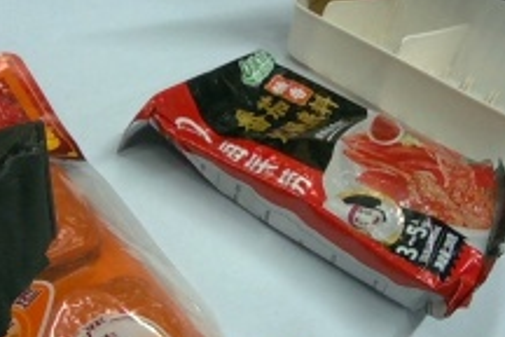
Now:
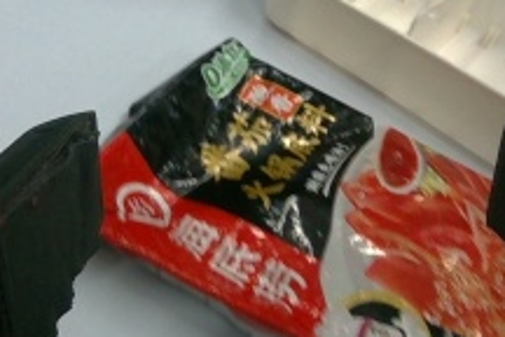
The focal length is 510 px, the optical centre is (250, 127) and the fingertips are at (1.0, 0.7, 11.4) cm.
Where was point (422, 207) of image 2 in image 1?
[400, 151]
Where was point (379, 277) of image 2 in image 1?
[366, 182]
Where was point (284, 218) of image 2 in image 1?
[297, 150]
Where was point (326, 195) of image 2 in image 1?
[329, 141]
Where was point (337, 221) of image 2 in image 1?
[337, 153]
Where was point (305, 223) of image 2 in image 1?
[313, 153]
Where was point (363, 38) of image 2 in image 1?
[363, 60]
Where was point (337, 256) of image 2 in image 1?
[336, 171]
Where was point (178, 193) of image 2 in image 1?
[217, 131]
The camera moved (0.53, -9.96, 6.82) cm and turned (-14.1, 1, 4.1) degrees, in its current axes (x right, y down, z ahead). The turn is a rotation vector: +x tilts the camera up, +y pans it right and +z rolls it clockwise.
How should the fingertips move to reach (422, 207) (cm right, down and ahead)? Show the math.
Match in image 1: (400, 151)
Lens distortion: small
Without the rotation = (400, 151) rotated by (14.1, -1, -4.1) degrees = (390, 14)
Disparity in y = 14 - 207 = -193 px
Pixels from centre = 14 - 127 = -113 px
Depth = (focal length × move down - pixels from centre × move ahead) / disparity = (510 × (-9.96) - (-113) × 6.82) / (-193) = (-5079.6 - (-770.66)) / (-193) = -4308.94 / (-193) = 22.3 cm
Right of the camera = (x - centre x) × depth / focal length = (422 - 250) × 22.3 / 510 = 7.5 cm
Down from the camera = (y - centre y) × depth / focal length = (207 - 127) × 22.3 / 510 = 3.5 cm
Offset = (right, down, depth) - fingertips = (7.5, 3.5, 22.3) - (1.0, 0.7, 11.4) = (6.5, 2.8, 10.9) cm
Would closing now pinch that exact spot? no
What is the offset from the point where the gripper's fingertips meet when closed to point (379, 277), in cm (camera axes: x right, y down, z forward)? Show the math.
Match in image 1: (366, 182)
Lens distortion: small
Without the rotation = (366, 182) rotated by (14.1, -1, -4.1) degrees = (356, 48)
Disparity in y = 48 - 277 = -229 px
Pixels from centre = 48 - 127 = -79 px
Depth = (focal length × move down - pixels from centre × move ahead) / disparity = (510 × (-9.96) - (-79) × 6.82) / (-229) = (-5079.6 - (-538.78)) / (-229) = -4540.82 / (-229) = 19.8 cm
Right of the camera = (x - centre x) × depth / focal length = (379 - 250) × 19.8 / 510 = 5.0 cm
Down from the camera = (y - centre y) × depth / focal length = (277 - 127) × 19.8 / 510 = 5.8 cm
Offset = (right, down, depth) - fingertips = (5.0, 5.8, 19.8) - (1.0, 0.7, 11.4) = (4.0, 5.1, 8.4) cm
Would closing now pinch that exact spot? no
